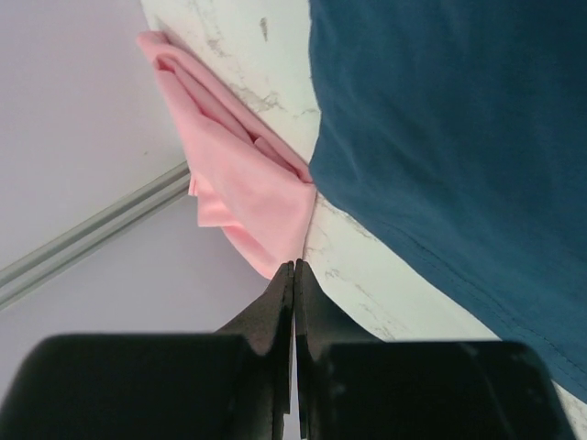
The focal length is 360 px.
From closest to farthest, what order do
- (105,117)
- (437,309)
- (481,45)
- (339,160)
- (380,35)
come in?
(481,45)
(380,35)
(339,160)
(437,309)
(105,117)

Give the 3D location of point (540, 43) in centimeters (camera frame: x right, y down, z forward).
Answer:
(5.9, -4.4, 8.7)

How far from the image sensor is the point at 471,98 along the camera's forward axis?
0.110m

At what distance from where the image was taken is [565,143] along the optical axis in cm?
9.6

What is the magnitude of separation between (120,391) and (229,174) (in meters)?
0.275

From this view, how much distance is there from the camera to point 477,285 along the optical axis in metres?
0.161

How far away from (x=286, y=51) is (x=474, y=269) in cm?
13.5

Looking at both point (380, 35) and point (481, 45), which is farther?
point (380, 35)

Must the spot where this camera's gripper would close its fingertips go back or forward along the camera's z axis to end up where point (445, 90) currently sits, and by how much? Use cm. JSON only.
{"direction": "back", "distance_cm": 3.3}

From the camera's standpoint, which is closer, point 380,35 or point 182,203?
point 380,35

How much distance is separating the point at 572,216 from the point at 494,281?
5.2cm

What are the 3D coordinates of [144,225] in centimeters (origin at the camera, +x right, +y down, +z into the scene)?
(-21.1, 0.5, 49.0)

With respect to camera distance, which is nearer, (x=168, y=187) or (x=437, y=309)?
(x=437, y=309)

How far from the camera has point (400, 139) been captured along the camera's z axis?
146 mm

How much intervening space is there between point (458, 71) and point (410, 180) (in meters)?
0.054

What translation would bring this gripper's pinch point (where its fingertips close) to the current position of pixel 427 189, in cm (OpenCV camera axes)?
(5.5, -3.2, 0.0)

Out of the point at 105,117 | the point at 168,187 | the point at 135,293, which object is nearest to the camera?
the point at 105,117

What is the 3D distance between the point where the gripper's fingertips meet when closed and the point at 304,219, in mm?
116

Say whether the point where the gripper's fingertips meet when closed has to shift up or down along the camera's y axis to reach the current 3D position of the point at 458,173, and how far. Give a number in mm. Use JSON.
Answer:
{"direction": "up", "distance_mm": 36}

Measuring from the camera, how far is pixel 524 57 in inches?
3.61

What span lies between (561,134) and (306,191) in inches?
5.98

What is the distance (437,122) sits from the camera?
126mm

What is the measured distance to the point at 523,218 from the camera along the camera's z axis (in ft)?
0.395

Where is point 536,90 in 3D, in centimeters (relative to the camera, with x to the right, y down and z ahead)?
(6.3, -3.5, 9.4)

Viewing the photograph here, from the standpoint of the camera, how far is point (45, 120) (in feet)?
1.064

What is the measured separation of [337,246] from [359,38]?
0.546 ft

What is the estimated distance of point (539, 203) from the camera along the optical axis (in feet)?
0.369
